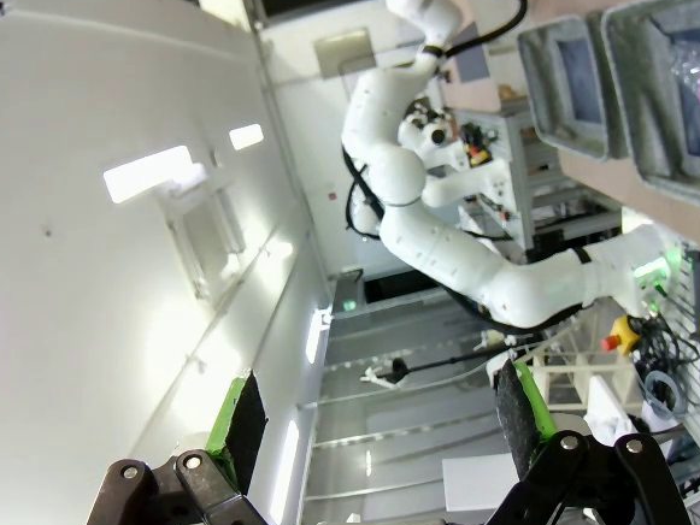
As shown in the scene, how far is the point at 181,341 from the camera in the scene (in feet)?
7.884

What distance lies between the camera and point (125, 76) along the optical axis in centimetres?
238.4

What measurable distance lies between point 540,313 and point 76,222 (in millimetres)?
1914

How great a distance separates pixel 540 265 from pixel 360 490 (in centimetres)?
323.3

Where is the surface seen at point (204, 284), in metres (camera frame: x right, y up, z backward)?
(-0.964, -0.147, -2.816)

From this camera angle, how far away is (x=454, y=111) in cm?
246.9

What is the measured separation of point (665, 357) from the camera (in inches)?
30.77

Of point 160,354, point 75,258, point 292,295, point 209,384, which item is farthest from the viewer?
point 292,295

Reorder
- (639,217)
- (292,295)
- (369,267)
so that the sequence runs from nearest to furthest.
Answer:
(639,217)
(292,295)
(369,267)

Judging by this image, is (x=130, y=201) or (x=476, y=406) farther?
(x=476, y=406)

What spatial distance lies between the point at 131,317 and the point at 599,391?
2.023 m

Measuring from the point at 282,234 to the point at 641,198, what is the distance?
14.935 ft

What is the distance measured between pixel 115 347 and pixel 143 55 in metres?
2.065

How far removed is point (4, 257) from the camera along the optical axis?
129.0 cm

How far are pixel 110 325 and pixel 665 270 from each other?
209.4 centimetres

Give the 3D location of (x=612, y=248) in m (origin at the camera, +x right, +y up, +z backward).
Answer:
(0.536, 0.029, -0.792)

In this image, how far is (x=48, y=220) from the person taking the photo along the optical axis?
5.171ft

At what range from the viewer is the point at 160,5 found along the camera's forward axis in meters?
2.977

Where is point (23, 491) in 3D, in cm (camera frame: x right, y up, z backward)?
(-112.1, -78.3, -105.5)

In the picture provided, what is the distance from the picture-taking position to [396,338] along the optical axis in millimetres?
5060

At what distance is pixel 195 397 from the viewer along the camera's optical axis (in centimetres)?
232.9

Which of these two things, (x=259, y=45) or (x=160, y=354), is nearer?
(x=160, y=354)

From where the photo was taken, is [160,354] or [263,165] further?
[263,165]
